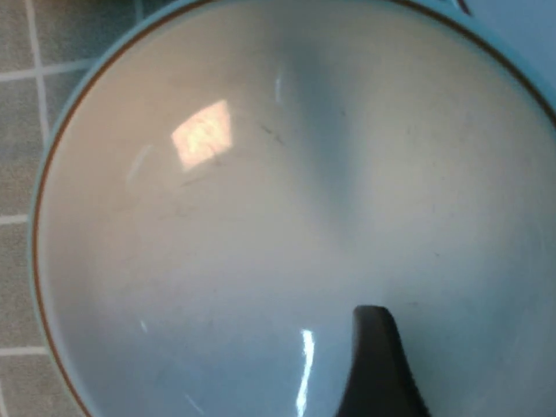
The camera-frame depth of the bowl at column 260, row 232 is one hundred fifty-three millimetres.
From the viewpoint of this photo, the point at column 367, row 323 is one hundred eight millimetres away.
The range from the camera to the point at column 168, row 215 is one hundred sixty millimetres.
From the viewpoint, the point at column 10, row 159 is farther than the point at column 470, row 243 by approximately twenty-nine millimetres.
